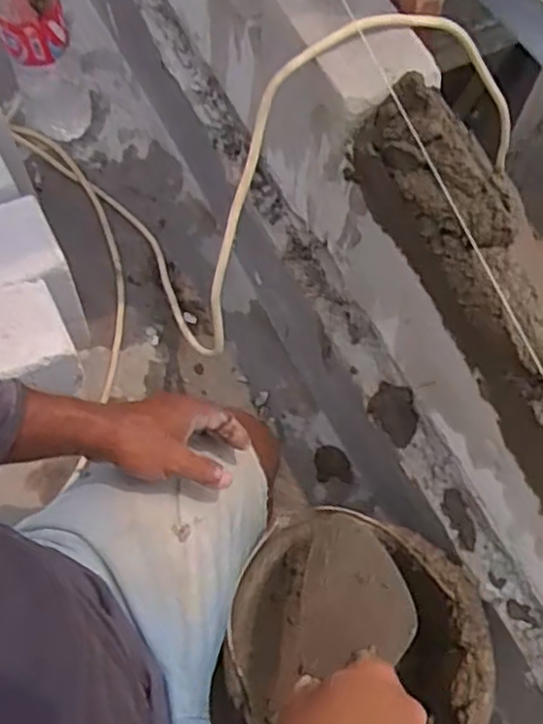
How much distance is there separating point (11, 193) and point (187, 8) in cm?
31.0

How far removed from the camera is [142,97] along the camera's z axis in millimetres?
1095

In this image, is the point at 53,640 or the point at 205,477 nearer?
the point at 53,640

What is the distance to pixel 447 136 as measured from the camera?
580 mm

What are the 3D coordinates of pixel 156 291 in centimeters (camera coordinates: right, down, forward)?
(-15.3, -9.4, 101.0)

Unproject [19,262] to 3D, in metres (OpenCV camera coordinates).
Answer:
(-0.267, -0.104, 0.803)

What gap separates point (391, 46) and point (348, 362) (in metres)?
0.302

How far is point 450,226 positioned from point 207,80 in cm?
48.1

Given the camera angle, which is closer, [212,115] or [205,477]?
[205,477]

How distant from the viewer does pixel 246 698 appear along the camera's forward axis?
26.07 inches

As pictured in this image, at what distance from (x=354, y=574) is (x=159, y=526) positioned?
6.82 inches

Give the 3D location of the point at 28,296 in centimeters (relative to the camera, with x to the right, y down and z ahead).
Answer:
(-25.4, -6.7, 78.9)

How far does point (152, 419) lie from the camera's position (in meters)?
0.623

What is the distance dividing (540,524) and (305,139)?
0.425m

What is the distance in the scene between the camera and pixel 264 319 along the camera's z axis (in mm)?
968

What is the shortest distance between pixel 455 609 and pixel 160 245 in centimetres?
61.8

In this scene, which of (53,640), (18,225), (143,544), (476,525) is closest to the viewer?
(53,640)

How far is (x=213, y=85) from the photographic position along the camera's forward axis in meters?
0.935

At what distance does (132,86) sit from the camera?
1109mm

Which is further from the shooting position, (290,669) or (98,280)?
(98,280)

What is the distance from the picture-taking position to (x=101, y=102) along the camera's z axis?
44.06 inches

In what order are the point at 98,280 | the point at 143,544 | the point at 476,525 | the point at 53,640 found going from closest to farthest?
the point at 53,640
the point at 143,544
the point at 476,525
the point at 98,280

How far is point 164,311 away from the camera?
0.998 m
